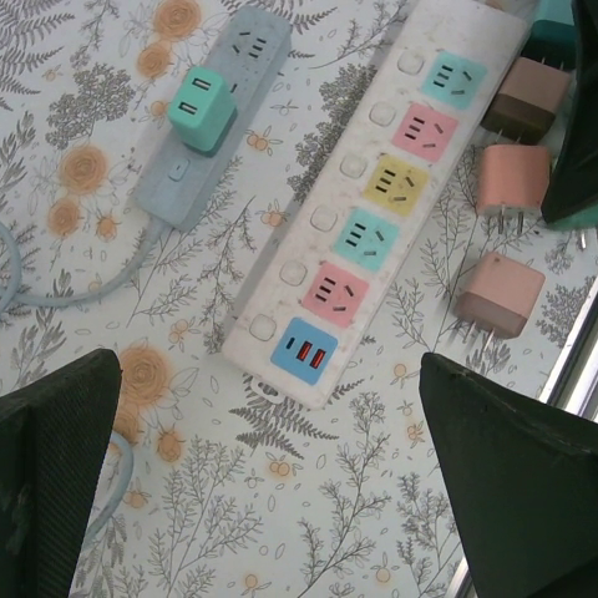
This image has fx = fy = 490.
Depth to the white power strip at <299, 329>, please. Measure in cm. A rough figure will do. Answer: ~32 centimeters.
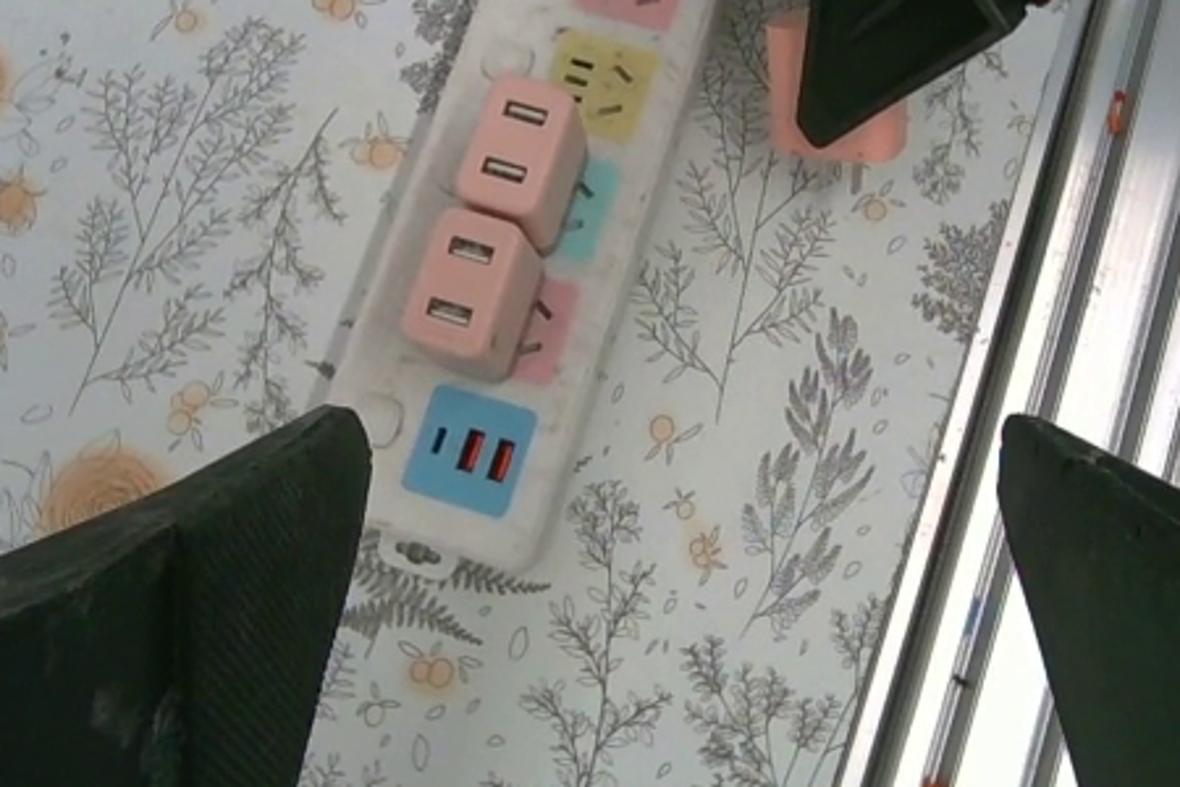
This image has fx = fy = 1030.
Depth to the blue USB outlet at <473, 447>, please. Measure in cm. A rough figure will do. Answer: ~32 centimeters.
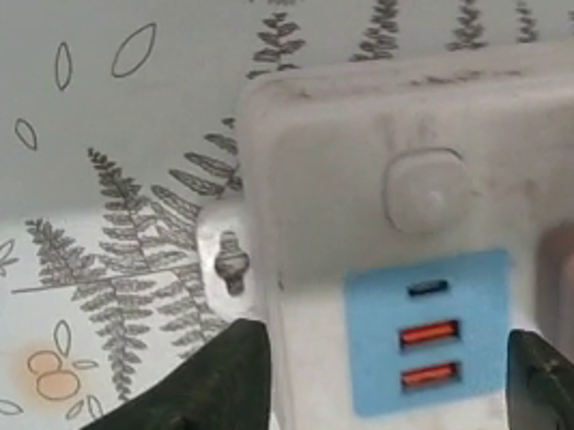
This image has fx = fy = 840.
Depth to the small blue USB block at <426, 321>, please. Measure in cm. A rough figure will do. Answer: ~17 centimeters.
